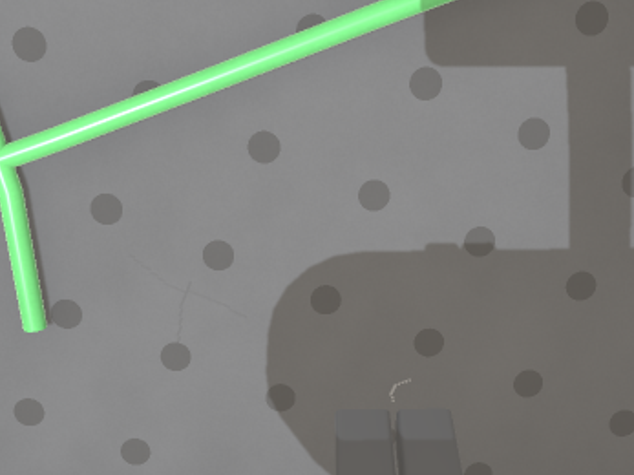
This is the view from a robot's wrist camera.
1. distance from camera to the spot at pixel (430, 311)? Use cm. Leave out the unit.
23.4
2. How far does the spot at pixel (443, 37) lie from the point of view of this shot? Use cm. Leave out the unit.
21.7
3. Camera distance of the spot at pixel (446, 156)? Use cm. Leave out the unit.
22.4
